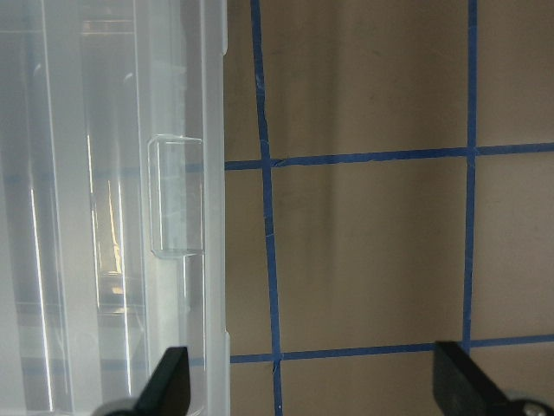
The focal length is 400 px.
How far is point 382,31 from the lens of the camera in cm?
44.0

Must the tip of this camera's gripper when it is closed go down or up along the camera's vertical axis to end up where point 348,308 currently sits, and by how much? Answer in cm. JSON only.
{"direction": "down", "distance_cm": 6.4}

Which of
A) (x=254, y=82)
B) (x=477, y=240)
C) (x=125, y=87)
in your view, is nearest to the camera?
(x=125, y=87)

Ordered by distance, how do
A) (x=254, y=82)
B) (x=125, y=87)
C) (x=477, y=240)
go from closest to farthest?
1. (x=125, y=87)
2. (x=254, y=82)
3. (x=477, y=240)

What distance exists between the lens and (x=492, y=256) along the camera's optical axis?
484 millimetres

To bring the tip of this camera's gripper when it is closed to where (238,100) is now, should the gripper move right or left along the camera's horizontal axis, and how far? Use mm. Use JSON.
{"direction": "left", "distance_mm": 56}

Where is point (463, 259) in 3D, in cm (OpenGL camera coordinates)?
(22.2, -6.2, -48.3)

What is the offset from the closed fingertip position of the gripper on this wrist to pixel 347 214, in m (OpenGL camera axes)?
(0.069, 0.050, -0.311)

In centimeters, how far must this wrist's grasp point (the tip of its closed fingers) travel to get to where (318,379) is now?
37.9

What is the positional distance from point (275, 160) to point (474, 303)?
0.983 ft

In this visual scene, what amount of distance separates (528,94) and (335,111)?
0.220 m

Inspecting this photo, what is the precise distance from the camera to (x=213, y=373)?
0.312 meters

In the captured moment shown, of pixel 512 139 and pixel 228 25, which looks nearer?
pixel 228 25

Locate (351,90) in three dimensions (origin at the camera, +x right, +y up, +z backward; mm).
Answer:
(81, 131, -449)

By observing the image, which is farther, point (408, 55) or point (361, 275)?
point (361, 275)

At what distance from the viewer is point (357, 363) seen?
1.646 ft

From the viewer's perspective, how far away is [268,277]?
48.1cm

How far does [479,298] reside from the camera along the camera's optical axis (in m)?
0.492

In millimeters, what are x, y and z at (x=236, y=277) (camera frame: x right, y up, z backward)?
(-50, -83, -479)

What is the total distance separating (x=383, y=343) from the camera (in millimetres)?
498

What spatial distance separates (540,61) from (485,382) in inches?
18.14

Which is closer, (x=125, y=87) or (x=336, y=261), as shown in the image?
(x=125, y=87)

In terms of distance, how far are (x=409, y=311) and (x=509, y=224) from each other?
15.7 centimetres

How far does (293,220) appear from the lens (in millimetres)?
471

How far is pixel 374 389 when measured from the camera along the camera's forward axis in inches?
20.00

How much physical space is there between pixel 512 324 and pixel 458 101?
0.282 m

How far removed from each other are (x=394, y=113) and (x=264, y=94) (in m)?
0.148
